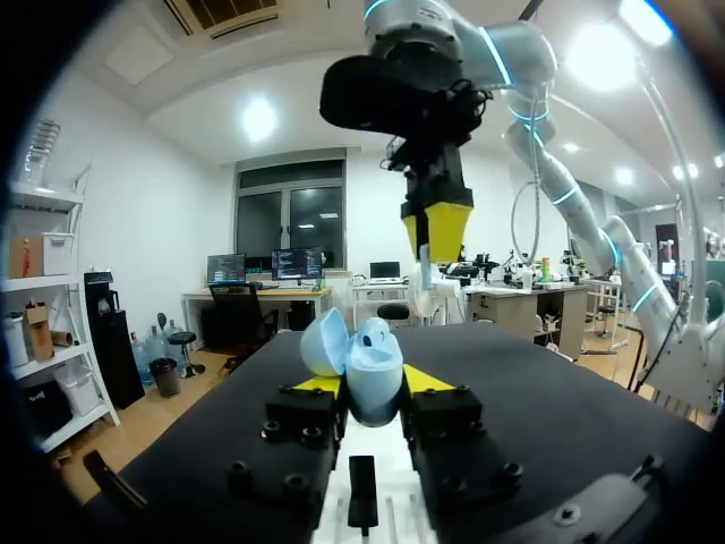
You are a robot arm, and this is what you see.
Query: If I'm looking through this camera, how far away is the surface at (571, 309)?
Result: Close to 147.7 cm.
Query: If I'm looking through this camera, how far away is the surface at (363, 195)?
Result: Close to 279.5 cm.
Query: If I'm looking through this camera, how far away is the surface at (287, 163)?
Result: Close to 278.6 cm.
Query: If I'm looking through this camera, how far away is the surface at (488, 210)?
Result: Close to 266.6 cm.
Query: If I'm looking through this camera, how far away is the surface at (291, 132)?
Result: Close to 217.8 cm.
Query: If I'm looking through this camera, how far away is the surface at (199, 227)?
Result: Close to 226.0 cm.
